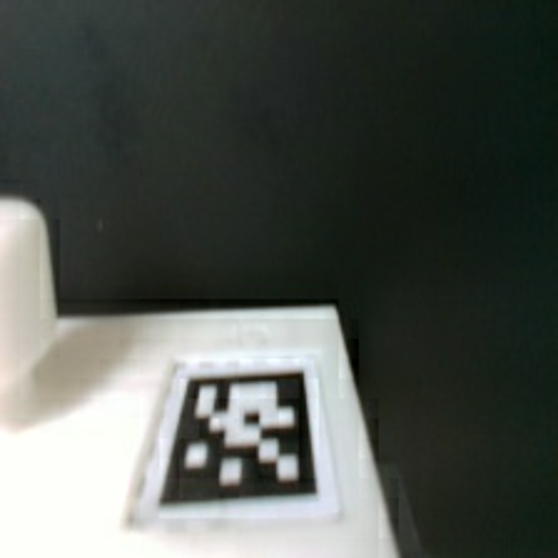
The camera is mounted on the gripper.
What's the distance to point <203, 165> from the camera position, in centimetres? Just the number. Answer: 8.7
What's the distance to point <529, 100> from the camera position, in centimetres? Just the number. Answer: 9.1
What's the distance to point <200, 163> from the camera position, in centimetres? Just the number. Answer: 8.7
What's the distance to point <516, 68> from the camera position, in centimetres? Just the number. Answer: 8.9
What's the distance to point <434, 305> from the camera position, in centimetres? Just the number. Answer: 9.7
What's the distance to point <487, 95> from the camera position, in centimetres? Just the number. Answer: 9.0
